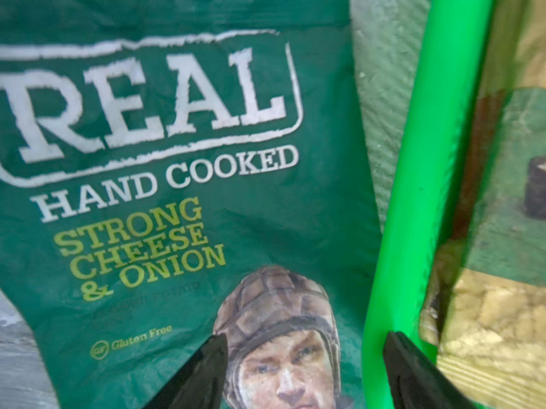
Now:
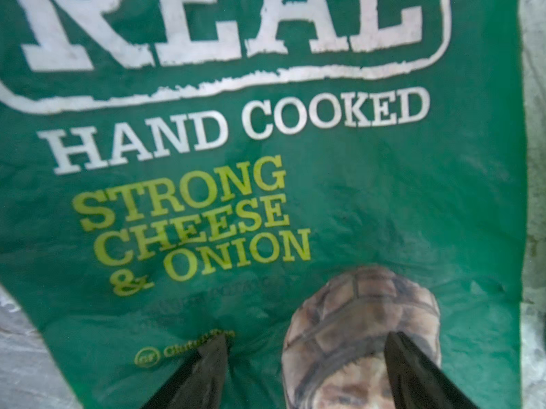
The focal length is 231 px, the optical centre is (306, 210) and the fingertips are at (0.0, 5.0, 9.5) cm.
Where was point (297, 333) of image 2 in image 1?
[223, 322]
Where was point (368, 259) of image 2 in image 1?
[268, 261]
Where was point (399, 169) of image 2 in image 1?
[282, 199]
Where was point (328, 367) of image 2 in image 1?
[249, 346]
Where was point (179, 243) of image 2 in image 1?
[129, 261]
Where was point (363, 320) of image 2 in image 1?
[274, 308]
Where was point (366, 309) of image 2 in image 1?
[275, 299]
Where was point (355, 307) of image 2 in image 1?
[266, 298]
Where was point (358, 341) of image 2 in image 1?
[272, 325]
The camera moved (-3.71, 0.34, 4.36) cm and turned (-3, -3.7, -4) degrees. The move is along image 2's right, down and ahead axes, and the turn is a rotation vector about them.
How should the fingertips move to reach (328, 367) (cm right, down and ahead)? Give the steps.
In image 1: (249, 346)
Lens distortion: small
With the camera's turn undone = (249, 346) rotated by (3, 3.7, 4) degrees = (257, 325)
Disparity in x = 257 − 328 = -71 px
Pixels from centre = 257 − 306 = -49 px
Depth = (focal length × move right − pixels from centre × move ahead) ÷ disparity = (231 × (-3.71) − (-49) × 4.36) ÷ (-71) = (-857.01 − (-213.64)) ÷ (-71) = -643.37 ÷ (-71) = 9.1 cm
Right of the camera ≈ 0.9 cm
Down from the camera ≈ 5.8 cm
Offset = (right, down, depth) − fingertips = (0.9, 5.8, 9.1) − (0.0, 5.0, 9.5) = (0.9, 0.8, -0.4) cm
If I closed now, would that point be between the fingertips? yes
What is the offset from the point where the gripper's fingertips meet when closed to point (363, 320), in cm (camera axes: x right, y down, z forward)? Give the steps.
In image 1: (274, 308)
Lens distortion: small
With the camera's turn undone = (274, 308) rotated by (3, 3.7, 4) degrees = (283, 291)
Disparity in x = 283 − 363 = -80 px
Pixels from centre = 283 − 306 = -23 px
Depth = (focal length × move right − pixels from centre × move ahead) ÷ disparity = (231 × (-3.71) − (-23) × 4.36) ÷ (-80) = (-857.01 − (-100.28)) ÷ (-80) = -756.73 ÷ (-80) = 9.5 cm
Right of the camera ≈ 2.3 cm
Down from the camera ≈ 4.2 cm
Offset = (right, down, depth) − fingertips = (2.3, 4.2, 9.5) − (0.0, 5.0, 9.5) = (2.3, -0.8, 0.0) cm
If I closed now, would that point be between the fingertips? maybe
